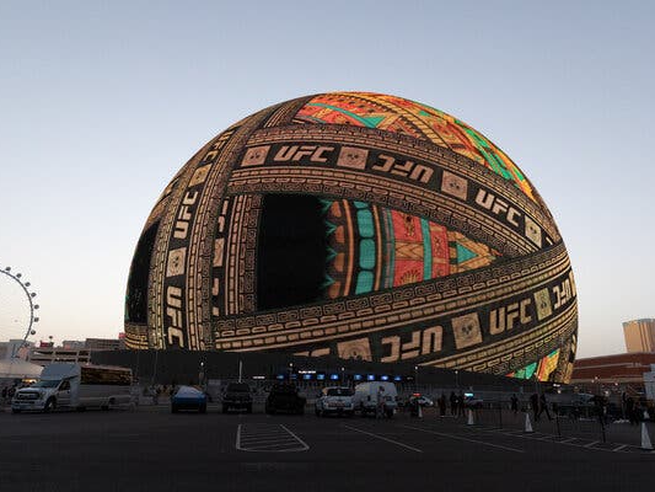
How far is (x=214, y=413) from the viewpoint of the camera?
29.7 metres

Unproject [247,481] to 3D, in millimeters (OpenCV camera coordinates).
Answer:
(-1097, 3231, 8191)

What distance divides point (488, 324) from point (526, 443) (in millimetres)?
24558

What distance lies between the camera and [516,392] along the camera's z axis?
136 ft

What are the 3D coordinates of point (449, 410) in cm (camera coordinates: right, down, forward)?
(835, 1126, 4110)

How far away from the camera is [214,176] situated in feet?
145

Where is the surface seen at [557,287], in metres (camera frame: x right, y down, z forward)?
(17.07, 3.05, 44.57)

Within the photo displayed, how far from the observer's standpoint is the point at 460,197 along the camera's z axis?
134ft

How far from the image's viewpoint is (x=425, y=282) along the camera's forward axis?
38763mm

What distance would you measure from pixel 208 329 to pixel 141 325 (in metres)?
8.81

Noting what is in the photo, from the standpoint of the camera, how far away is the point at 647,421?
3191cm

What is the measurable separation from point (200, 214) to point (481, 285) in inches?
794

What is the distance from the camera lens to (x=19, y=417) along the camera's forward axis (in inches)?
958

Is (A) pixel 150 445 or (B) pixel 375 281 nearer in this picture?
(A) pixel 150 445

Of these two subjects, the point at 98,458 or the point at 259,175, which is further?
the point at 259,175

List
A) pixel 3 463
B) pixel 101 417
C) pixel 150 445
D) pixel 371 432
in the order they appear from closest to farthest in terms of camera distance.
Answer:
pixel 3 463 → pixel 150 445 → pixel 371 432 → pixel 101 417

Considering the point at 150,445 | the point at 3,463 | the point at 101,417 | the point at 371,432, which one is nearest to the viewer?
the point at 3,463

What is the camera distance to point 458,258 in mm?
39727

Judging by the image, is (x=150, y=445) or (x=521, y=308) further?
(x=521, y=308)

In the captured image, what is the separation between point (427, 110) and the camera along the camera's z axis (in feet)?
157

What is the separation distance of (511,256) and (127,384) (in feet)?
86.9

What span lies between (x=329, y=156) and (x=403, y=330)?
1297cm

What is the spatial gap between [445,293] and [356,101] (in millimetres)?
17016
